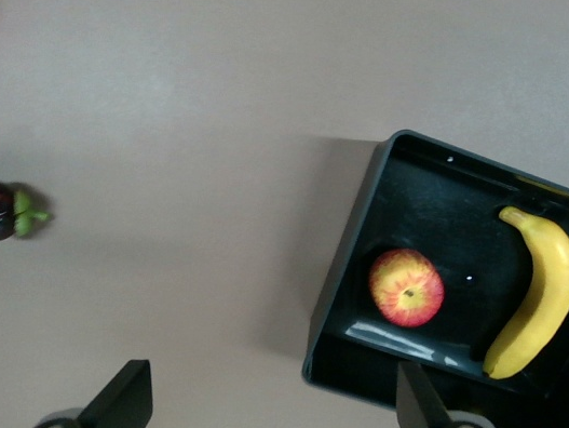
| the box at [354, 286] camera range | 46.5 cm |
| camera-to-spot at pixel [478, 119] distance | 42.6 cm |
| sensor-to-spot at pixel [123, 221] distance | 46.2 cm |
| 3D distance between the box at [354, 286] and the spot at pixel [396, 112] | 19.3 cm |
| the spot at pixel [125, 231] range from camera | 46.4 cm |
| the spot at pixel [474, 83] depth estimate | 42.0 cm |
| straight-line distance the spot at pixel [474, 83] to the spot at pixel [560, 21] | 10.1 cm |
